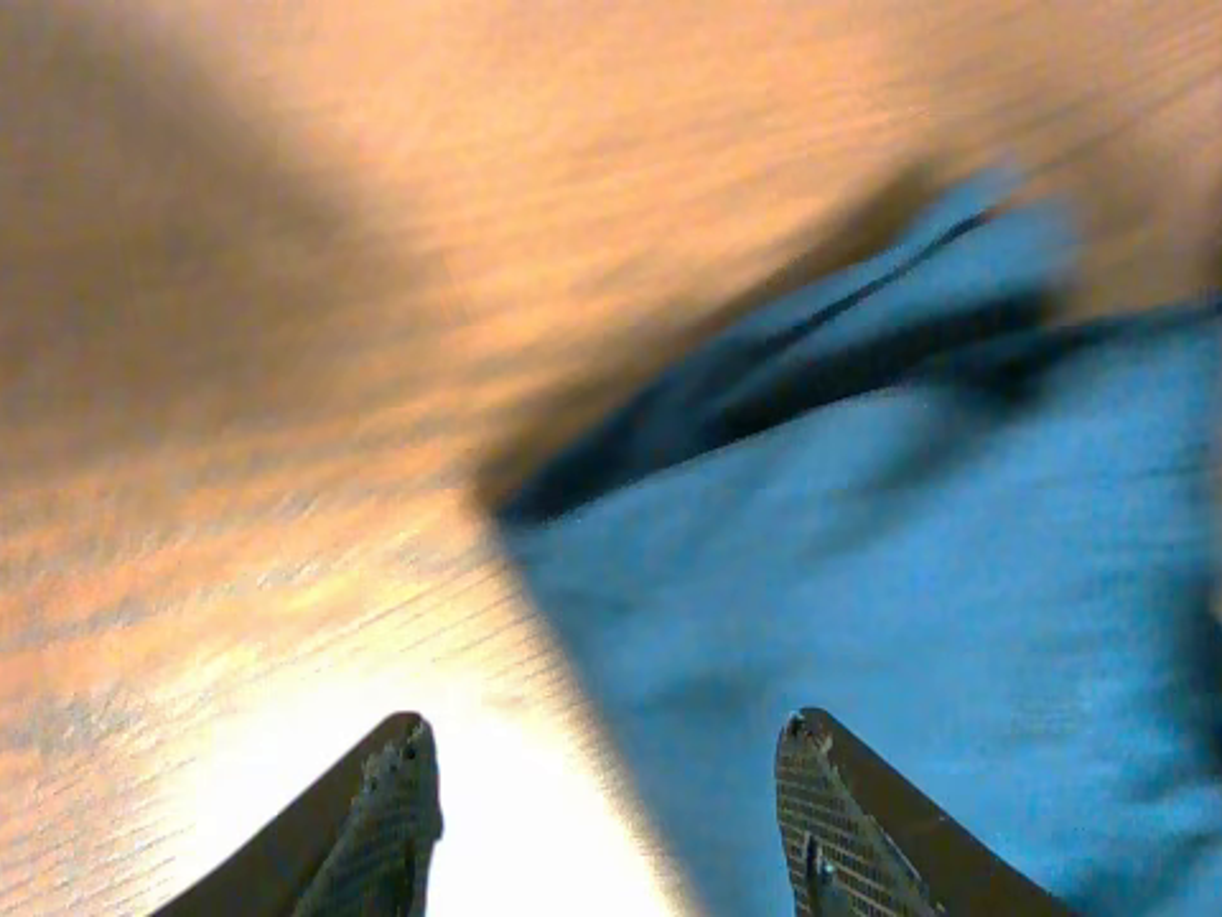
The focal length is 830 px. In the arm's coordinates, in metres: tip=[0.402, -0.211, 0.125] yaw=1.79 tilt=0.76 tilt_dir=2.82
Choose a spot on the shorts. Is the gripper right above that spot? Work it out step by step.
Shorts: pixel (961, 587)
Spot straight below the gripper: (378, 670)
Gap right in the image: about 0.198 m
Gap up in the image: about 0.024 m
Image right, in the arm's axes = (cos(yaw), sin(yaw)) = (cos(1.79), sin(1.79)) = (-0.217, 0.976)
Image up, in the arm's axes = (-sin(yaw), cos(yaw)) = (-0.976, -0.217)
Move = gap right * image right + gap up * image up = 0.198 * (-0.217, 0.976) + 0.024 * (-0.976, -0.217) = (-0.066, 0.188) m
Target = tip + move = (0.402, -0.211) + (-0.066, 0.188) = (0.336, -0.023) m
Distance to move = sqrt((-0.066)^2 + 0.188^2) = 0.199 m
Lined up (within 0.02 m)? 0.199 >= 0.02, so no
